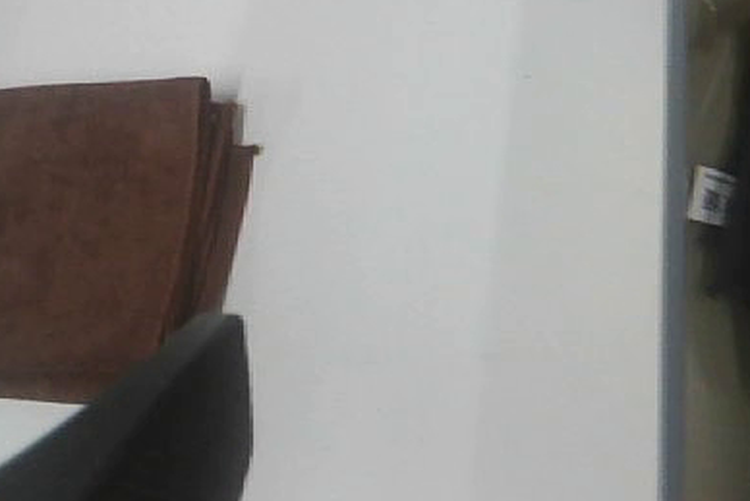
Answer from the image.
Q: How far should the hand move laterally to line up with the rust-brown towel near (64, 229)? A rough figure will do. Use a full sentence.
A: To line the gripper up with the rust-brown towel near (64, 229), it needs to move 21 centimeters to the left.
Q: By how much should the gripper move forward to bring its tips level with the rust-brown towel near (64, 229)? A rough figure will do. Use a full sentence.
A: The approach-axis offset between the TCP and the rust-brown towel near (64, 229) is 34 centimeters.
